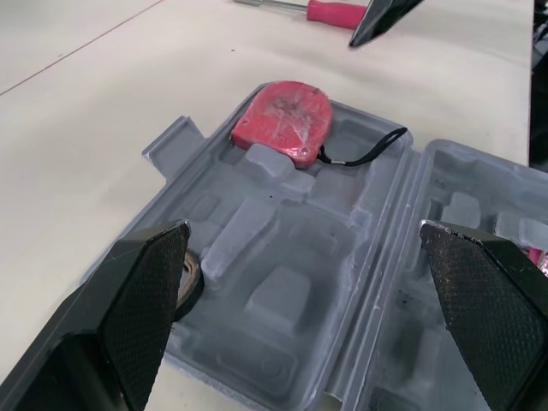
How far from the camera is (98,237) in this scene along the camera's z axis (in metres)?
0.187

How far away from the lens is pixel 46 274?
173 mm

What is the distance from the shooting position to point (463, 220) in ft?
0.637

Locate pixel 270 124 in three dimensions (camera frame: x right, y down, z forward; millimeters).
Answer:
(-3, -54, 228)

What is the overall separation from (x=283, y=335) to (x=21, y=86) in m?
0.286

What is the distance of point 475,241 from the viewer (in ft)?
0.250

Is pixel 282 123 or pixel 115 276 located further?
pixel 282 123

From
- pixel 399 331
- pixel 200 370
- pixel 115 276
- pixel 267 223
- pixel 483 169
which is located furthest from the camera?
pixel 483 169

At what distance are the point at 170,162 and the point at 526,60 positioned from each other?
370 millimetres

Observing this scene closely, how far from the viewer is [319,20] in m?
0.362

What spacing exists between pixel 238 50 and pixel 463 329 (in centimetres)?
30.9

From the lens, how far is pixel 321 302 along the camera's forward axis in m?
0.168

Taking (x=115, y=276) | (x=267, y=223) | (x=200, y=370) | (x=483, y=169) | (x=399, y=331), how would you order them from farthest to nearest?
(x=483, y=169) > (x=267, y=223) > (x=399, y=331) > (x=200, y=370) > (x=115, y=276)

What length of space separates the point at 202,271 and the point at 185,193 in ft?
0.174

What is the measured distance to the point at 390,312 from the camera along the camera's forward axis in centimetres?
15.6

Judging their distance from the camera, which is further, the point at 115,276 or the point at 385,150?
the point at 385,150

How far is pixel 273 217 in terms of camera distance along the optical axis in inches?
7.57

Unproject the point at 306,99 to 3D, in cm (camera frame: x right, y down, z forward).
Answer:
(2.2, -7.3, 23.6)

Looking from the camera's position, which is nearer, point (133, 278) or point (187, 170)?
point (133, 278)

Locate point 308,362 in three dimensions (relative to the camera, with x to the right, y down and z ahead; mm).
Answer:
(15, 70, 148)

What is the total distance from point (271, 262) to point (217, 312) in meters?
0.038

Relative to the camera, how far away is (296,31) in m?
0.348

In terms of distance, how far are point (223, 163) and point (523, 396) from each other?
0.607 ft
